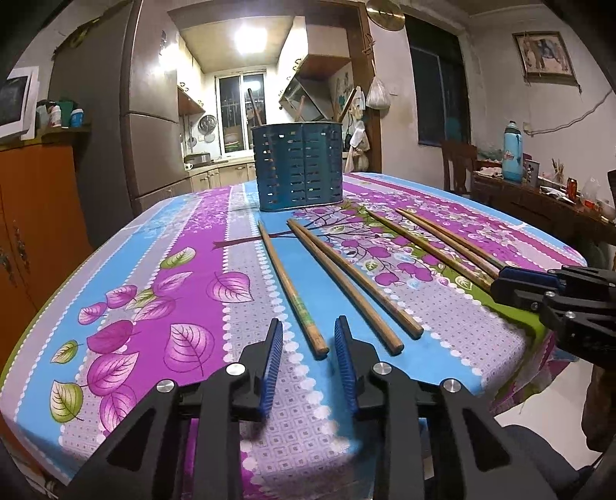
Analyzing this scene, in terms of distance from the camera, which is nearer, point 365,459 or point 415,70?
point 365,459

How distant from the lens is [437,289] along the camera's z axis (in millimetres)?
159

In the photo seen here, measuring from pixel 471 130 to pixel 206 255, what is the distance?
263.5 centimetres

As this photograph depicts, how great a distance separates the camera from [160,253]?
0.255m

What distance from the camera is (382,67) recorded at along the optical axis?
121.2 cm

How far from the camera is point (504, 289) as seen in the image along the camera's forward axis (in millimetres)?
119

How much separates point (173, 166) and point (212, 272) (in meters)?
1.128

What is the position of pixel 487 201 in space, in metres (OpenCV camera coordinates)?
(0.908, -0.303, 0.913)

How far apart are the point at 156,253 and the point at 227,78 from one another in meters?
3.844

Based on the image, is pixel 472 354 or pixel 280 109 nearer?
pixel 472 354

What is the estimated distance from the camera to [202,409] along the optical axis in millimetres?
51

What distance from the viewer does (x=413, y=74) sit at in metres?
1.275

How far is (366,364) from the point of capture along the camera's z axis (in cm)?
8.1

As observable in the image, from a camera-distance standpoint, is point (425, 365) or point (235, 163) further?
point (235, 163)

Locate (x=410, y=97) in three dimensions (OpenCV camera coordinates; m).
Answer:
(0.790, -1.253, 1.356)

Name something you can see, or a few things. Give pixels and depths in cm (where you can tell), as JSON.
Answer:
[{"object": "green-labelled chopstick", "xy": [288, 284], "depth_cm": 17.1}, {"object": "chair", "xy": [457, 165], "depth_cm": 163.5}, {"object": "blue slotted utensil holder", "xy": [300, 169], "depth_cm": 34.9}, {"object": "cluttered side table", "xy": [539, 196]}, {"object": "flowered tablecloth", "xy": [134, 292], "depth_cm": 17.8}]

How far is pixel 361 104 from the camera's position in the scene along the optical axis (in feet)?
4.539

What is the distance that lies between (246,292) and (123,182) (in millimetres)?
890
